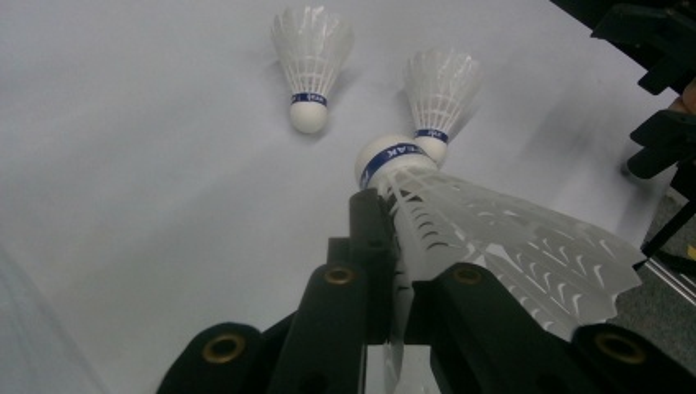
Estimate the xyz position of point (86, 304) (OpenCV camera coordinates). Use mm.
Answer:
(-132, 55, 178)

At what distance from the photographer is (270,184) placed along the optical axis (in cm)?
23.5

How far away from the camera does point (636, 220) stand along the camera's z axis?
0.302 m

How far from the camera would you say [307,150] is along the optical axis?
0.254m

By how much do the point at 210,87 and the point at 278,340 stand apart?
0.779 feet

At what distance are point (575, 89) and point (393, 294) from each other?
0.393 m

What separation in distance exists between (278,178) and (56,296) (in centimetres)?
13.3

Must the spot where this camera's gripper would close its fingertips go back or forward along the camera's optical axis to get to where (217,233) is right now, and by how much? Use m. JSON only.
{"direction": "forward", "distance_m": 0.098}

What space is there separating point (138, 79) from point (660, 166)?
0.425 meters

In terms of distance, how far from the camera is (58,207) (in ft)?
0.642

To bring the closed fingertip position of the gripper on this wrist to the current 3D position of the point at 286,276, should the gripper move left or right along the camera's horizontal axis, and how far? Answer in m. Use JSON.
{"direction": "left", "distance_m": 0.046}

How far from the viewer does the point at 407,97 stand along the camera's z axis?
304 millimetres

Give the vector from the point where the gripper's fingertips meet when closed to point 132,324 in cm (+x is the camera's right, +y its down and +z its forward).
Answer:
(-11.9, 5.8, 6.6)

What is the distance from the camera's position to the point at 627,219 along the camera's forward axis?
0.301 meters

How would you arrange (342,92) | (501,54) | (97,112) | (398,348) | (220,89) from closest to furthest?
1. (398,348)
2. (97,112)
3. (220,89)
4. (342,92)
5. (501,54)

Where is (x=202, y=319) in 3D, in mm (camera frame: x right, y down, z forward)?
(-76, 65, 188)

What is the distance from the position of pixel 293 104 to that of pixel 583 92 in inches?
12.46

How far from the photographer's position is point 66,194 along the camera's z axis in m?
0.200

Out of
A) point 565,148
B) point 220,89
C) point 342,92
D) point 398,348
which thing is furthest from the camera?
point 565,148

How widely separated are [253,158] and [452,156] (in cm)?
15.4

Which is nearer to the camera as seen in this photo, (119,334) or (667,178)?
(119,334)

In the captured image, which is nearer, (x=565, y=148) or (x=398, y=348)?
(x=398, y=348)

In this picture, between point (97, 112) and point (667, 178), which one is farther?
point (667, 178)

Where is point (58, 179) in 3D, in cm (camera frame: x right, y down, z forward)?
(-16.6, -0.9, 20.3)

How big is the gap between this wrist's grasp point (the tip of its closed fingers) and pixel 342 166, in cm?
14.6

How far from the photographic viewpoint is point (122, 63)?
0.823 ft

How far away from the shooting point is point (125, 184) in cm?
21.1
